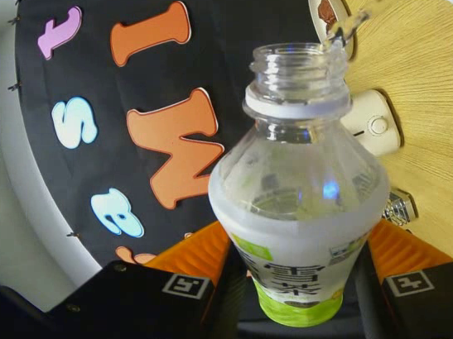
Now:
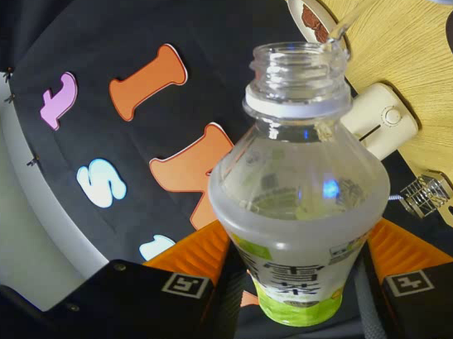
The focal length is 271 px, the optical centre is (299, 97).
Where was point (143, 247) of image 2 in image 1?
[96, 198]
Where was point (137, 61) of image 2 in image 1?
[146, 11]
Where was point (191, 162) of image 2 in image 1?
[169, 122]
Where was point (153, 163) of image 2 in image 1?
[131, 114]
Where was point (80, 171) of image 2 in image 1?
[57, 106]
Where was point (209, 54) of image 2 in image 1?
[218, 23]
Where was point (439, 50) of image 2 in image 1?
[444, 70]
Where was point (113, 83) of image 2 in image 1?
[117, 27]
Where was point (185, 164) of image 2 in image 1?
[162, 122]
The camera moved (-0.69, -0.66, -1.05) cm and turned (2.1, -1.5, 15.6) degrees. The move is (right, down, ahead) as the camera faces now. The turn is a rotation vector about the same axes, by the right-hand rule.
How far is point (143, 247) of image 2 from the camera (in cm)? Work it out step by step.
Match in image 1: (96, 198)
Lens distortion: too large to triangulate
Depth ~ 70.3 cm
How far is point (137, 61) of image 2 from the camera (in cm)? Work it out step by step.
Match in image 1: (146, 11)
Lens distortion: too large to triangulate
Depth ~ 75.4 cm
